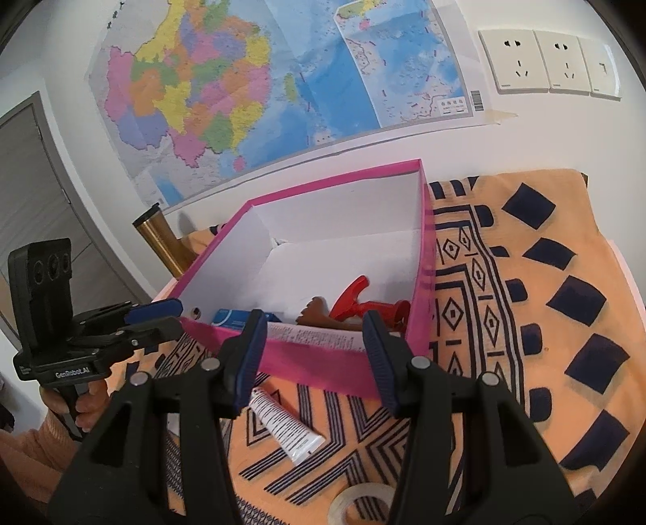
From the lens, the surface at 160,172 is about 0.57 m away.
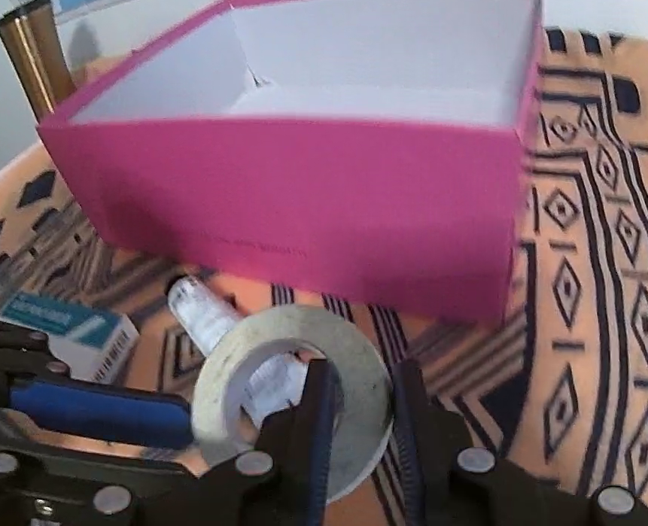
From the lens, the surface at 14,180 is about 0.48 m away.
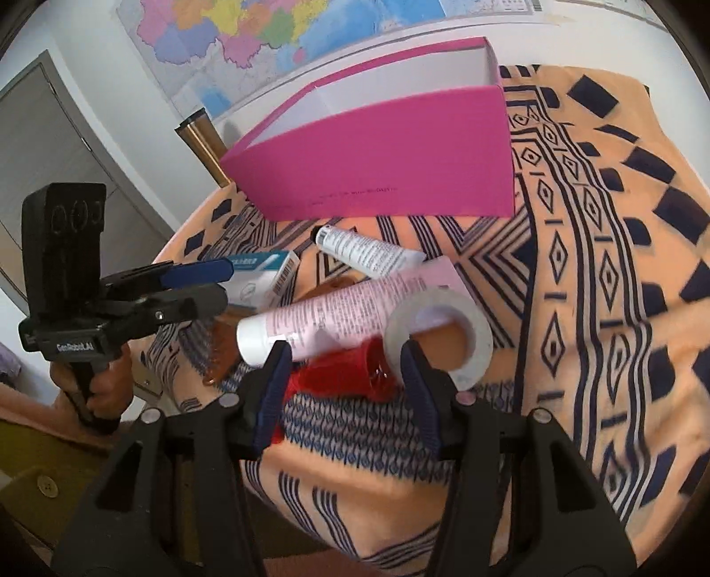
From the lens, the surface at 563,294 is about 0.13 m away.
